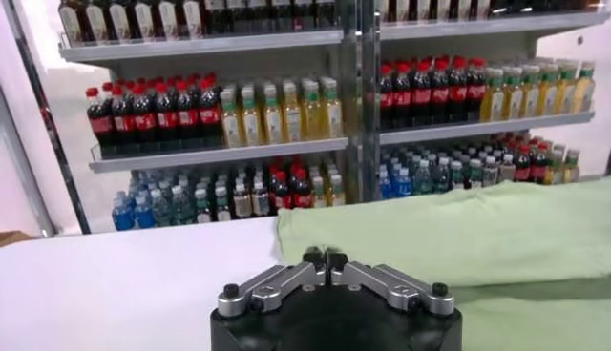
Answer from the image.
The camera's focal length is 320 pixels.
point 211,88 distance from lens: 106.0 cm
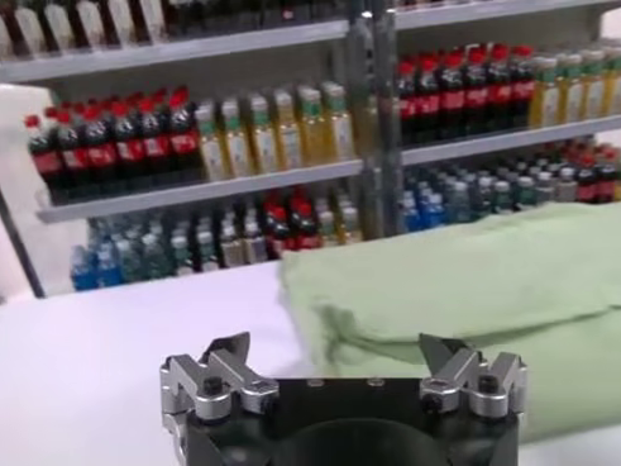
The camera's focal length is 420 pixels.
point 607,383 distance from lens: 26.5 cm
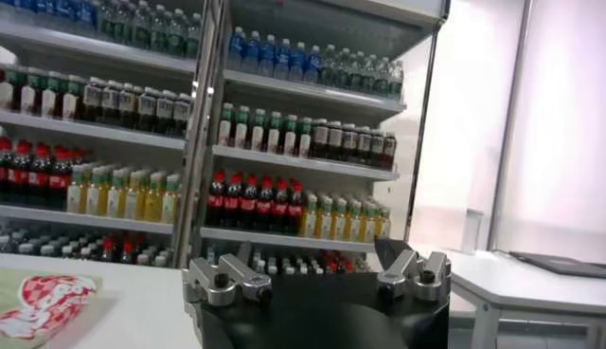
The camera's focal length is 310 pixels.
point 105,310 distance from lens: 46.5 cm
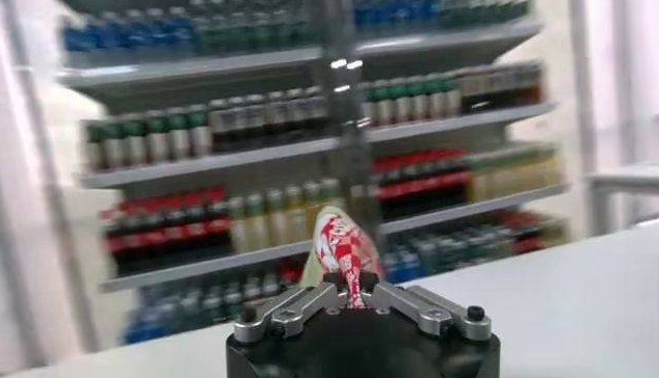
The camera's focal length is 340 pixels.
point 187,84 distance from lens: 133.2 cm
